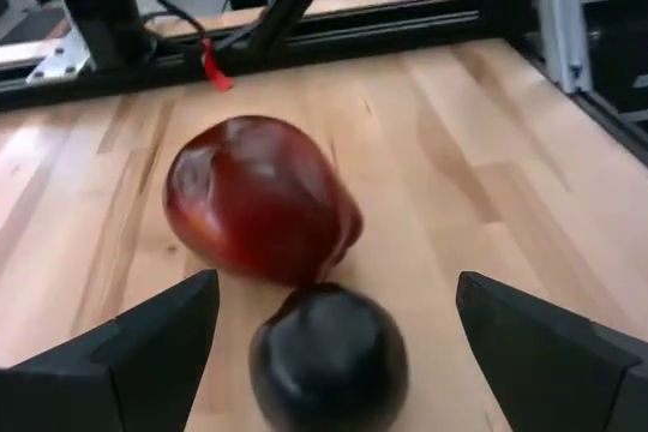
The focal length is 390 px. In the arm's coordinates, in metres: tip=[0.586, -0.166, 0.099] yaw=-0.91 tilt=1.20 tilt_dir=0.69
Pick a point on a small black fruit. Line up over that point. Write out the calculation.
Small black fruit: at (327, 358)
Where the gripper would land: (342, 344)
Error right in the picture: about -0.005 m
Error up in the picture: about -0.005 m
Picture right, in the arm's axes = (cos(yaw), sin(yaw)) = (cos(-0.91), sin(-0.91)) = (0.614, -0.790)
Picture up, in the arm's axes = (-sin(yaw), cos(yaw)) = (0.790, 0.614)
Move = error right * picture right + error up * picture up = -0.005 * (0.614, -0.790) + (-0.005) * (0.790, 0.614) = (-0.007, 0.001) m
Goal = tip + move = (0.586, -0.166) + (-0.007, 0.001) = (0.579, -0.165) m
Distance to move = sqrt((-0.007)^2 + 0.001^2) = 0.007 m
Already lined up (within 0.02 m)? 0.007 < 0.02, so yes
